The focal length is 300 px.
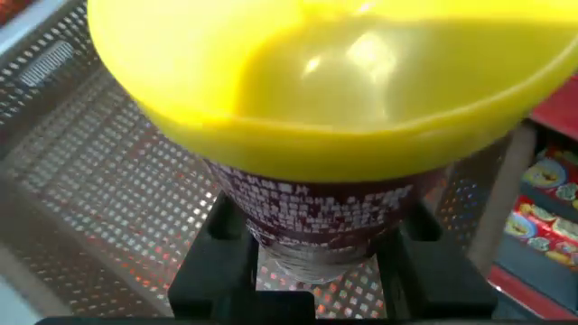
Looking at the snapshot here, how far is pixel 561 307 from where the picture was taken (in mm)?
435

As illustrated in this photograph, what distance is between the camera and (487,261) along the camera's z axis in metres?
0.213

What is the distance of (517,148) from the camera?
0.234 meters

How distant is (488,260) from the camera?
0.698 feet
